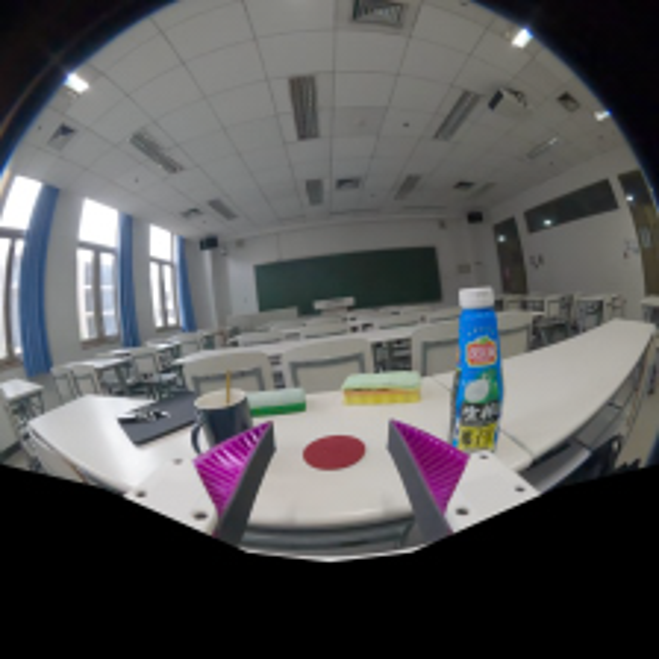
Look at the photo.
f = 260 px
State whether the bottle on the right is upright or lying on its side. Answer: Upright.
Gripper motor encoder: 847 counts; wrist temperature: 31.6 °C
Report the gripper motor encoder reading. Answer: 847 counts.
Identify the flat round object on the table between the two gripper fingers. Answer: It is a flat red disc.
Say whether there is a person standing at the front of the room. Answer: No, there isn't.
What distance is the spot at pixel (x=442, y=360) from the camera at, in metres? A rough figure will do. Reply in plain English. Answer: That's 1.3 meters.
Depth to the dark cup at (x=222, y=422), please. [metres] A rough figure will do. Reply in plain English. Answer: The depth is 0.3 meters.
